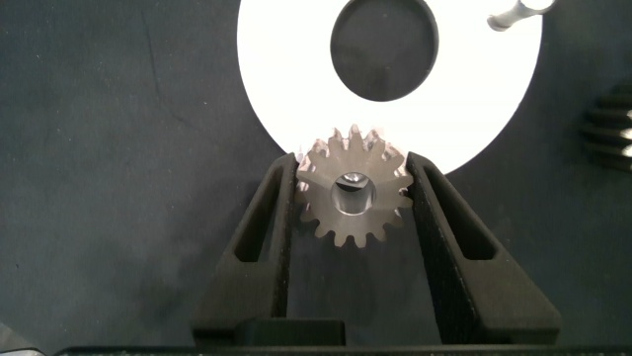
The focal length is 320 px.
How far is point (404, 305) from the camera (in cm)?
18.6
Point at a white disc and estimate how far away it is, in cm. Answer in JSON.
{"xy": [444, 122], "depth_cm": 15.3}
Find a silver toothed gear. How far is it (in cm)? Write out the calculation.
Position in the image: (332, 182)
Edges: (312, 148), (386, 222)
Apparent size = √((386 − 312)² + (222 − 148)²) = 105 px
Physical size ≈ 3.7 cm
Depth = focal length × physical size / apparent size = 320 × 3.7 / 105 = 11.3 cm
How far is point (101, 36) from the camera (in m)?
0.16
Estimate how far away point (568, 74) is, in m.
0.15
